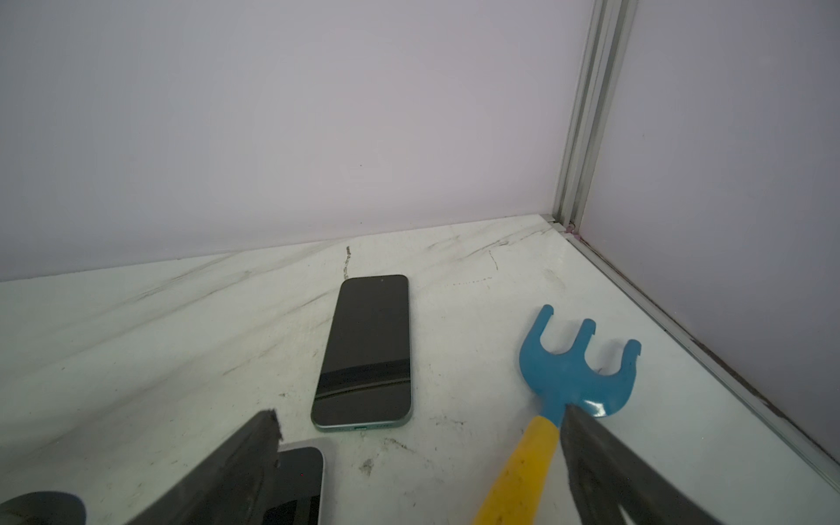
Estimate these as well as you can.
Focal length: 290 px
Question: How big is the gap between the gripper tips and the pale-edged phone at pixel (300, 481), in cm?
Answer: 12.1

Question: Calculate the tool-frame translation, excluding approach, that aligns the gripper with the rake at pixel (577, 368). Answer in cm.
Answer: 11.2 right / 6.8 down

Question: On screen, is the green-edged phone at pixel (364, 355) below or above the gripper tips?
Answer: above

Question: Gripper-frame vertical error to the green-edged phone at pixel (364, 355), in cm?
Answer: 8.7 down

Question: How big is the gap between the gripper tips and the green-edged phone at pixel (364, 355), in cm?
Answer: 15.3

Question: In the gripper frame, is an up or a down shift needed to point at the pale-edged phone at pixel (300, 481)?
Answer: down

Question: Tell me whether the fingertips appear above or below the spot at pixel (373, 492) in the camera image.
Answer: above

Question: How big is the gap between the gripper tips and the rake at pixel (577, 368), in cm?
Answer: 15.8

